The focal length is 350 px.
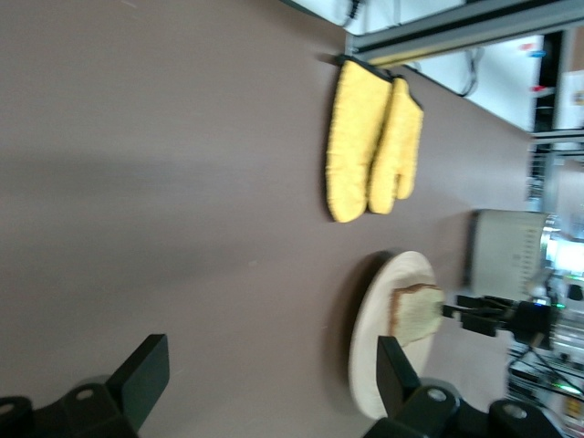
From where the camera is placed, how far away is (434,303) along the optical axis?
726 mm

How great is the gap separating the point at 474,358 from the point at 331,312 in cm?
85.8

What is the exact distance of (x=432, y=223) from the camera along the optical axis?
798 millimetres

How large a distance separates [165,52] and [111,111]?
0.08m

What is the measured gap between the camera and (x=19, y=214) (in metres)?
0.26

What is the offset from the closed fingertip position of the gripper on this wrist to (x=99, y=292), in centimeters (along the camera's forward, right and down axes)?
(14.1, -15.9, -0.2)

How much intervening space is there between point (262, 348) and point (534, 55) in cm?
152.7

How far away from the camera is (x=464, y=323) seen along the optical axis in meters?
0.70

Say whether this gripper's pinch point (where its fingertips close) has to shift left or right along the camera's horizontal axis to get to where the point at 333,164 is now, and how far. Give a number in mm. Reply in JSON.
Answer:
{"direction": "right", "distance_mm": 64}

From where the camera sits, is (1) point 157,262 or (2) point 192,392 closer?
(1) point 157,262

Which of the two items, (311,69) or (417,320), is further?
(417,320)

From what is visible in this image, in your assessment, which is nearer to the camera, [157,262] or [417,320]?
[157,262]

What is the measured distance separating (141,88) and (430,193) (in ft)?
2.07

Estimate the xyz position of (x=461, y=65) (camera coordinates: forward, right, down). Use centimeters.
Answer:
(83.1, 39.4, -37.4)

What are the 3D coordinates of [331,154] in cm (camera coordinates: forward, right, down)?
(49.1, 5.1, -9.5)

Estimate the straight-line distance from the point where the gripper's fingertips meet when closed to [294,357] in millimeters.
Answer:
360

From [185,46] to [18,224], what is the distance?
0.21 meters

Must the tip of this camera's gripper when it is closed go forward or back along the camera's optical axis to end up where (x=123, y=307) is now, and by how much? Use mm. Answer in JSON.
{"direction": "forward", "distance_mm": 157}

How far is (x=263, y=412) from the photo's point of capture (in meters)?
0.47

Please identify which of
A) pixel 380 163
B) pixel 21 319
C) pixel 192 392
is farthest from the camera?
pixel 380 163

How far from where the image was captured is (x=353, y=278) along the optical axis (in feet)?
1.93

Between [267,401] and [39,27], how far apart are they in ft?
1.52

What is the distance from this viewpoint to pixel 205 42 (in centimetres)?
35.3

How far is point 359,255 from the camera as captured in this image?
0.59 metres

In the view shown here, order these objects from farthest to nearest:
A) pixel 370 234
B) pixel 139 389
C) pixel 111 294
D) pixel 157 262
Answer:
pixel 370 234 → pixel 157 262 → pixel 111 294 → pixel 139 389

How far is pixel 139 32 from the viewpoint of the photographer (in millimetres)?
307

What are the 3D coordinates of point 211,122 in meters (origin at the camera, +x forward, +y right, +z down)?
(0.367, -0.087, -0.104)
